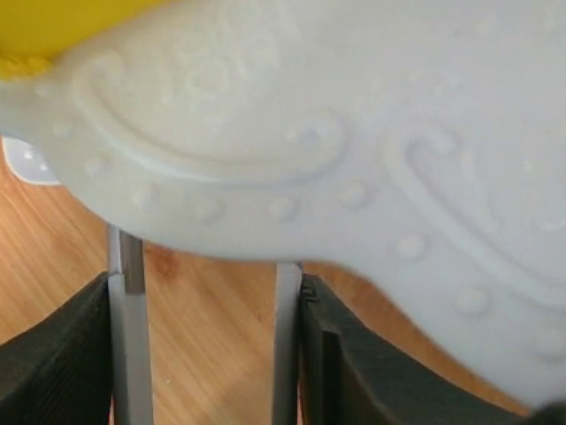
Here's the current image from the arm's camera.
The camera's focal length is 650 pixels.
**Question:** What depth would a depth sensor at the camera report for the surface at (398, 278)? A rough figure will do. Don't use digits.
**Answer:** nine centimetres

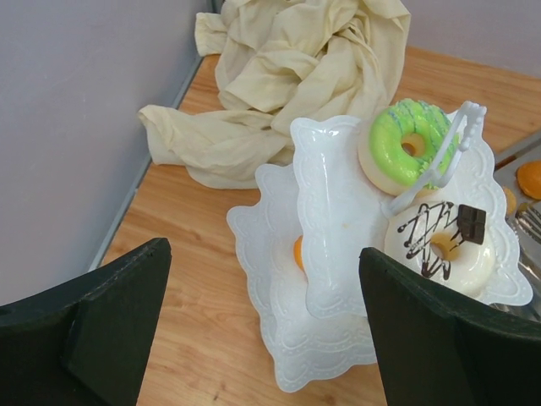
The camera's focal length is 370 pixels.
**Question:** What depth would a depth sensor at the camera report for the surface at (336, 110)? A rough figure will do. Don't use digits.
**Answer:** forty-nine centimetres

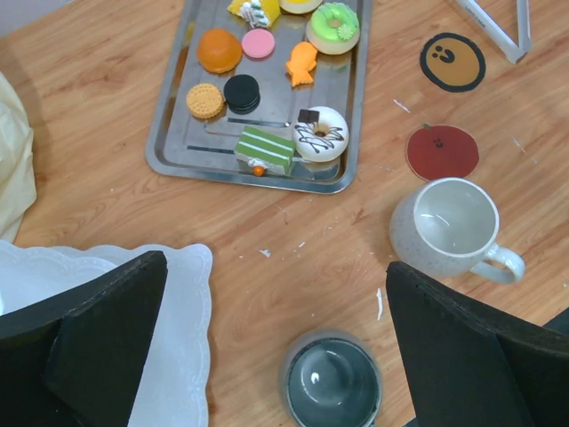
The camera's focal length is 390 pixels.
**Question:** What depth would a depth sensor at the camera report for the surface at (476, 175)? A rough figure will do. Don't use digits.
**Answer:** forty-six centimetres

